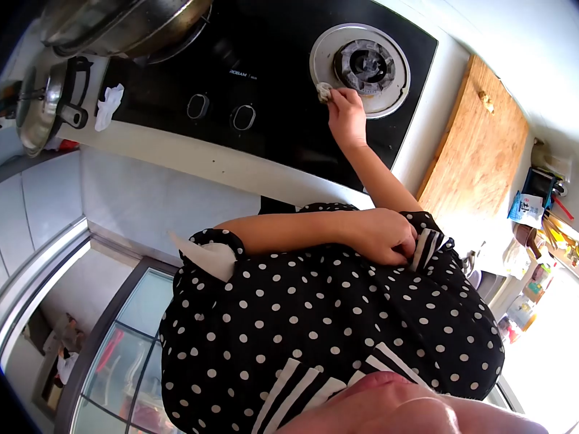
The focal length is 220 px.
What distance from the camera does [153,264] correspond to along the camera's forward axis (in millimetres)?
1370

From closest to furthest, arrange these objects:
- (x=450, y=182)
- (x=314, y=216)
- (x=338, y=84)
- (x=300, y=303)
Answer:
1. (x=300, y=303)
2. (x=314, y=216)
3. (x=338, y=84)
4. (x=450, y=182)

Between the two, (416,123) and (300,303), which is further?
(416,123)

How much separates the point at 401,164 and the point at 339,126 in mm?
187

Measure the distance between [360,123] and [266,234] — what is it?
0.823 feet

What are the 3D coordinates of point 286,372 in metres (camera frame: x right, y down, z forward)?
(-0.005, 0.123, 0.144)

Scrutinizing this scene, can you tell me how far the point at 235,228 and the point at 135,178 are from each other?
1.38 m

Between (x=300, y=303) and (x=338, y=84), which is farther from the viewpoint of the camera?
(x=338, y=84)

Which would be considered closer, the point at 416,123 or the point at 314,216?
the point at 314,216

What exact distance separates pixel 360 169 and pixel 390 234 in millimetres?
153

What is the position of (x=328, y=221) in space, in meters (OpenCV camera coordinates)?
(0.044, 0.005, 0.253)

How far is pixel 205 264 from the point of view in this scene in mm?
241

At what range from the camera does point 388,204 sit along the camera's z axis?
0.35 metres

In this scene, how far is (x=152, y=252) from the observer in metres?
1.37

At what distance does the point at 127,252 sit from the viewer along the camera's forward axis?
53.69 inches

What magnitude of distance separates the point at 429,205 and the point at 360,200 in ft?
0.58

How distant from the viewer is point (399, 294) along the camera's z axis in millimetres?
206

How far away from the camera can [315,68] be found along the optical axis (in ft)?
1.18

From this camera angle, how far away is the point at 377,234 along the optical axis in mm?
240

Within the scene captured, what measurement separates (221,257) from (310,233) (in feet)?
0.36

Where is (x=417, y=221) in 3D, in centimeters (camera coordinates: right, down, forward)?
(19.3, 0.7, 29.5)

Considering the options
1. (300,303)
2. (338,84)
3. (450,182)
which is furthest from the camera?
(450,182)

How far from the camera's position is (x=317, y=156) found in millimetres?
802
